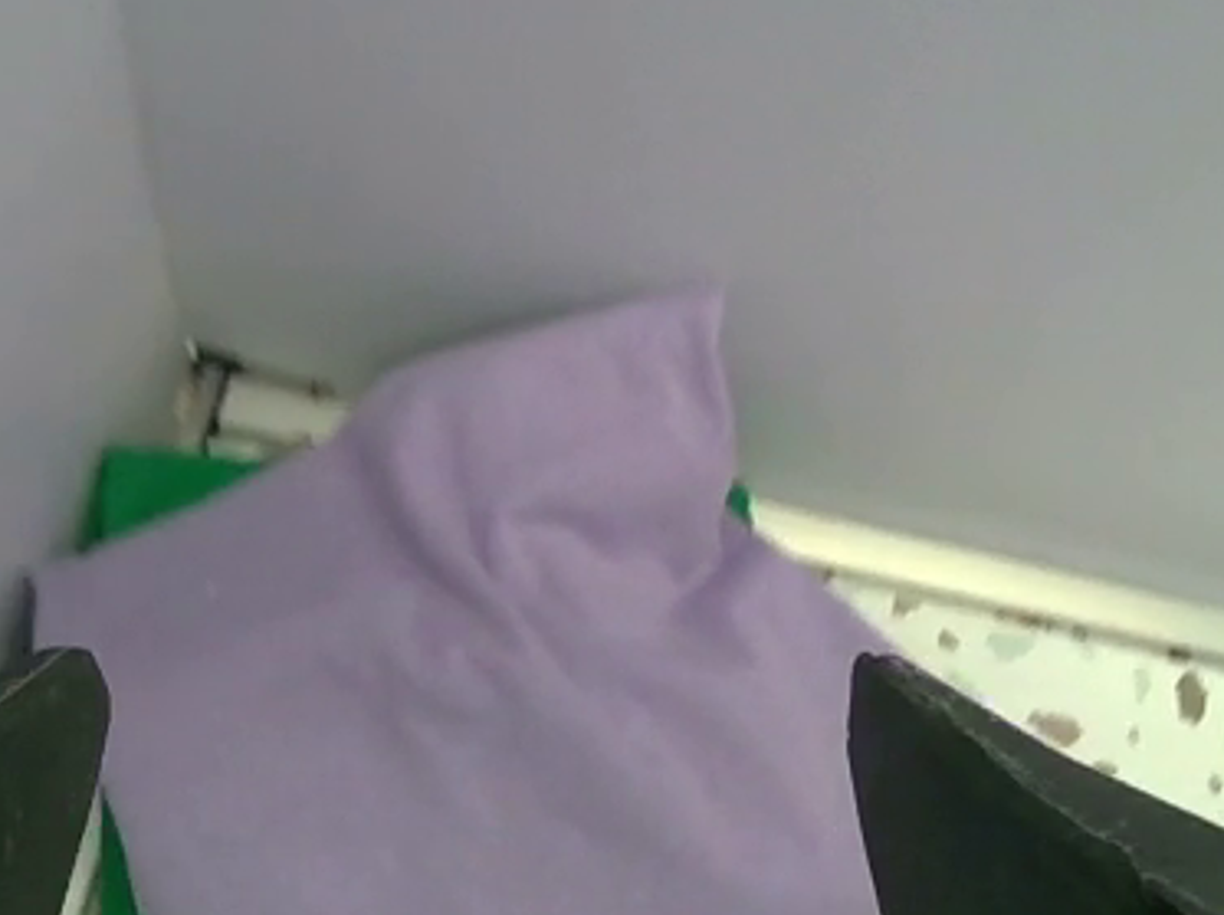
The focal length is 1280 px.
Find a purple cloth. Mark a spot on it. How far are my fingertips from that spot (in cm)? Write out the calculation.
Where the fingertips would meet: at (472, 681), depth ~ 14.8 cm
Purple cloth: at (480, 769), depth ~ 37.9 cm
Ahead = object depth - fingertip depth = 37.9 - 14.8 = 23.1 cm
Right of the fingertips ~ -1.0 cm
Down from the fingertips ~ 6.4 cm
Distance = sqrt(ahead**2 + right**2 + down**2) = sqrt(23.1**2 + (-1.0)**2 + 6.4**2) = 24.0 cm
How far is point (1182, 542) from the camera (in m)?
0.48
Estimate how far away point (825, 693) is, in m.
0.41
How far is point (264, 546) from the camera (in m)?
0.41
